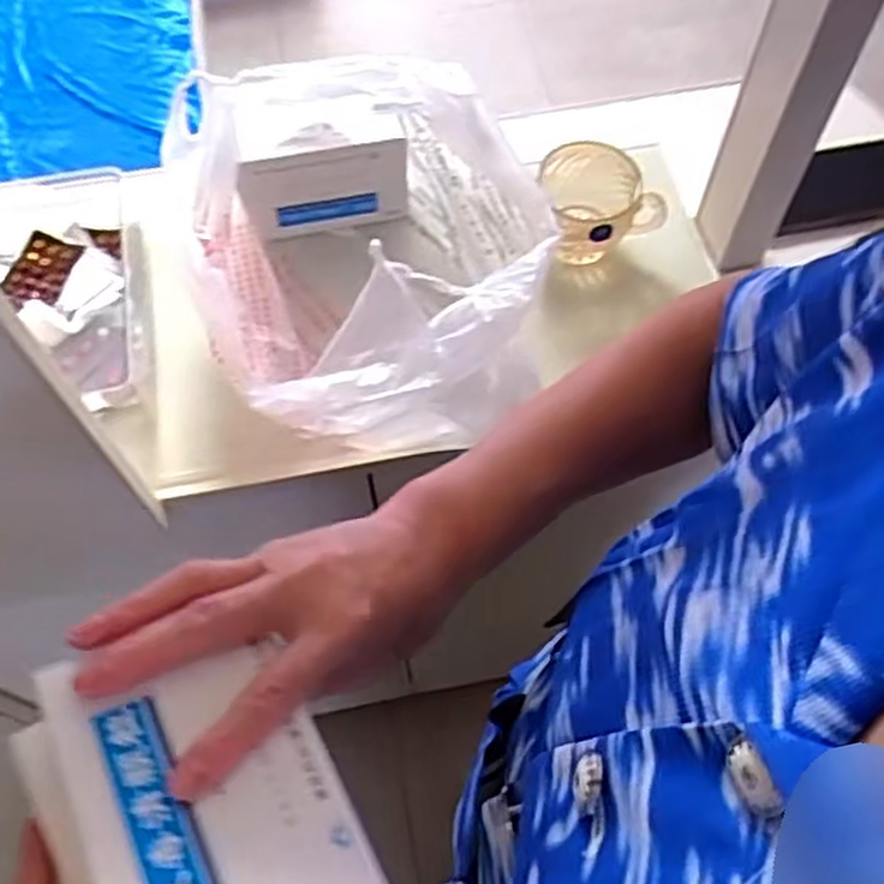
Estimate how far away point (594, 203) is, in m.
0.67
